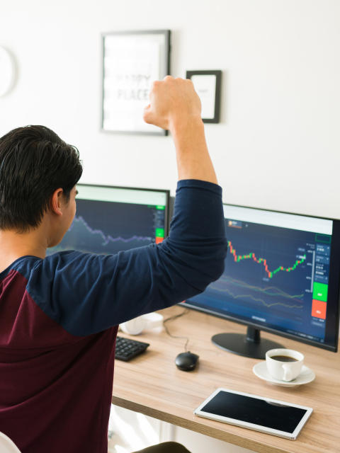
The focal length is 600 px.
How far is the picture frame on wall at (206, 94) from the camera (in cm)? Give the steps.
Edges: (205, 70), (205, 123)
True span ≈ 19.5 cm
Apparent span = 123 − 70 = 53 px
Distance = focal length × true span ÷ apparent span = 600 × 19.5 ÷ 53 = 220.8 cm
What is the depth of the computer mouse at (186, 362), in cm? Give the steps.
Edges: (174, 361), (199, 361)
True span ≈ 6.8 cm
Apparent span = 199 − 174 = 25 px
Distance = focal length × true span ÷ apparent span = 600 × 6.8 ÷ 25 = 163.2 cm
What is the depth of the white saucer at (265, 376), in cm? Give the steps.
Edges: (252, 372), (315, 377)
True span ≈ 16.9 cm
Apparent span = √((315 − 252)² + (377 − 372)²) = 63 px
Distance = focal length × true span ÷ apparent span = 600 × 16.9 ÷ 63 = 161.0 cm
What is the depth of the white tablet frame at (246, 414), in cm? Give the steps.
Edges: (202, 402), (304, 425)
True span ≈ 23.8 cm
Apparent span = √((304 − 202)² + (425 − 402)²) = 105 px
Distance = focal length × true span ÷ apparent span = 600 × 23.8 ÷ 105 = 136.0 cm
